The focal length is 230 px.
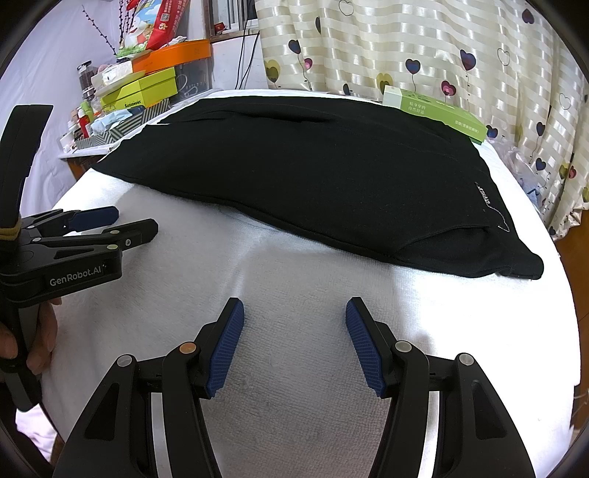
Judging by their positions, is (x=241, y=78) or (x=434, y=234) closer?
(x=434, y=234)

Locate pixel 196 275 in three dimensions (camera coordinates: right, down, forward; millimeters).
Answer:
(-62, 19, 136)

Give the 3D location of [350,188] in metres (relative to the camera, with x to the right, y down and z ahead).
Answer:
(0.045, -0.046, 0.171)

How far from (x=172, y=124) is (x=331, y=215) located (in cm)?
36.6

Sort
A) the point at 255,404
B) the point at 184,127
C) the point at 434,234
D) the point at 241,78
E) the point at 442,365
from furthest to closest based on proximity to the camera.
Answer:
the point at 241,78 → the point at 184,127 → the point at 434,234 → the point at 255,404 → the point at 442,365

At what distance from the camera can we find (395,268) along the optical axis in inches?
5.39

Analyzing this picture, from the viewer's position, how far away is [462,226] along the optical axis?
140 millimetres

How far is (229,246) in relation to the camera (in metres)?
0.151

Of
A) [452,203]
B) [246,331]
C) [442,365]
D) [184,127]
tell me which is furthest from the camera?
[184,127]

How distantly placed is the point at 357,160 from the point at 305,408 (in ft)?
0.668

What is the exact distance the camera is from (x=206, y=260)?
0.473ft

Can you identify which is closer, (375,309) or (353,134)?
(375,309)

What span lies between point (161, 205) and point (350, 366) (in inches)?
7.87

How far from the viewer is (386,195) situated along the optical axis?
164 mm

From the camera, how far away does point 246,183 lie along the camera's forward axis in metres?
0.179

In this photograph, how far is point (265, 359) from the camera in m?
0.104

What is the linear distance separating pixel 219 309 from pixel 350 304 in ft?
0.238

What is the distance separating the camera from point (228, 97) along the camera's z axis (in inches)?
16.93

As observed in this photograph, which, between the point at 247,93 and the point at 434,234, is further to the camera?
the point at 247,93

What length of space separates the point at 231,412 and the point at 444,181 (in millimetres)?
246

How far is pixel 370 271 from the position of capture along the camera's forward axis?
0.136 meters

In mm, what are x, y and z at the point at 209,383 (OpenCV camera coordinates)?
(-28, 46, 62)

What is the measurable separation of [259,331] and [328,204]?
0.097 meters
